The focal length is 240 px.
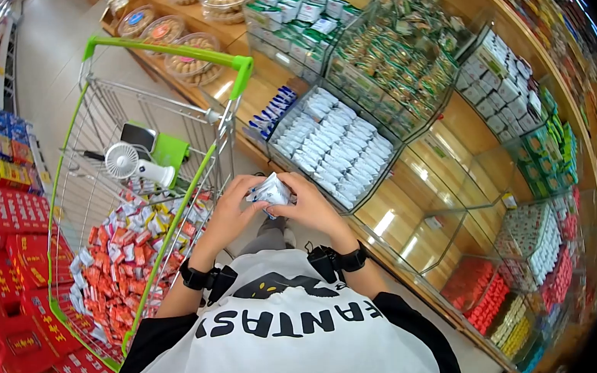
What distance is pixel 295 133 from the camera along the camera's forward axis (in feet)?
2.205

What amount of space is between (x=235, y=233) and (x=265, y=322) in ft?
0.567

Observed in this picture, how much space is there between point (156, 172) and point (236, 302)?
44.5cm

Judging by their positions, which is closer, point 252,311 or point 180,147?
point 252,311

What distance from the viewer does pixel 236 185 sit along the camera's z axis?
0.365 m

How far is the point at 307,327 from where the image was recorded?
0.222 meters

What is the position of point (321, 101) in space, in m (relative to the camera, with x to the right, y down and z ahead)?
(0.070, -0.237, 0.635)

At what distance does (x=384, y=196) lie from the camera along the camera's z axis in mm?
805

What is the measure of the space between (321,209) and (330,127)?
0.341m

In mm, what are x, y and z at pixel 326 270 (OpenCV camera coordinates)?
(49, 141, 379)

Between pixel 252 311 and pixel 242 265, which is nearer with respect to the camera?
pixel 252 311

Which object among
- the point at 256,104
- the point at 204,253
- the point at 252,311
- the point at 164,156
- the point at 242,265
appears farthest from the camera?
the point at 256,104

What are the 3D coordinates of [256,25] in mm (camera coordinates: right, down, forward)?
(-108, -470, 564)

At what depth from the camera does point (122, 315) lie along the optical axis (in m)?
0.530

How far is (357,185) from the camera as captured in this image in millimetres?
612

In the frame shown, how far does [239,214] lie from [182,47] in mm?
370

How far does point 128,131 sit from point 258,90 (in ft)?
1.632

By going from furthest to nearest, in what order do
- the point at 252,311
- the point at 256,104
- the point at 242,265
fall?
1. the point at 256,104
2. the point at 242,265
3. the point at 252,311

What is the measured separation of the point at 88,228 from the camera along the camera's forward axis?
0.622 metres

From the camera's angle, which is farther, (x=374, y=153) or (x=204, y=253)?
(x=374, y=153)

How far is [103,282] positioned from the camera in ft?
1.819

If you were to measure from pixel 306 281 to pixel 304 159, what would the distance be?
0.350 m

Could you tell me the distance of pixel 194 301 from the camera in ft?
1.087
